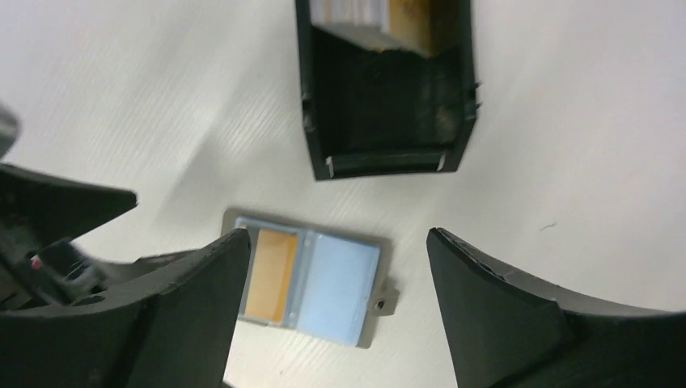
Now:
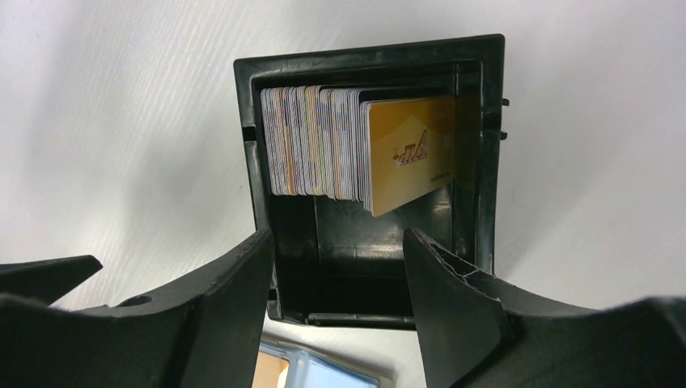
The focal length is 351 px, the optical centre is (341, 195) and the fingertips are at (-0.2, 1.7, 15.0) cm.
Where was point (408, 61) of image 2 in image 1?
out of view
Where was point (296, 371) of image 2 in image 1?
[303, 252]
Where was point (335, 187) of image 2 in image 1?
[360, 12]
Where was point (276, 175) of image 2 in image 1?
[314, 4]
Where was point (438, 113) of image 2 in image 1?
out of view
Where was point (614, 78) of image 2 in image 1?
out of view
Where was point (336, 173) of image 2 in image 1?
[361, 2]
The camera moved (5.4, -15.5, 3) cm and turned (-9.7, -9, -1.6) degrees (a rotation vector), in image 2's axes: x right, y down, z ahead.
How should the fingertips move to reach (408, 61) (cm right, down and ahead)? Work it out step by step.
Match in image 1: out of view, so can't triangulate
Depth by eye ≈ 15.2 cm
Right of the camera = (x - centre x) · depth / focal length = (408 - 341) · 15.2 / 351 = 2.9 cm
Down from the camera = (y - centre y) · depth / focal length = (61 - 195) · 15.2 / 351 = -5.8 cm
Offset = (right, down, depth) - fingertips = (2.9, -5.8, 15.2) - (-0.2, 1.7, 15.0) = (3.1, -7.5, 0.2) cm
Between the fingers? no
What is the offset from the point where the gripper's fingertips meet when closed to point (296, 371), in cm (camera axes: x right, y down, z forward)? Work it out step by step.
Match in image 1: (303, 252)
Lens distortion: small
Corrected for the turn = (303, 252) rotated by (9.7, 9, 1.6) degrees = (358, 192)
Shift in y = 192 - 371 = -179 px
Pixels from centre = 192 - 195 = -3 px
Depth = (focal length · move down - pixels from centre · move ahead) / shift = (351 · (-15.5) - (-3) · 3) / (-179) = (-5440.5 - (-9)) / (-179) = -5431.5 / (-179) = 30.3 cm
Right of the camera = (x - centre x) · depth / focal length = (296 - 341) · 30.3 / 351 = -3.9 cm
Down from the camera = (y - centre y) · depth / focal length = (371 - 195) · 30.3 / 351 = 15.2 cm
Offset = (right, down, depth) - fingertips = (-3.9, 15.2, 30.3) - (-0.2, 1.7, 15.0) = (-3.7, 13.5, 15.3) cm
Between the fingers? no
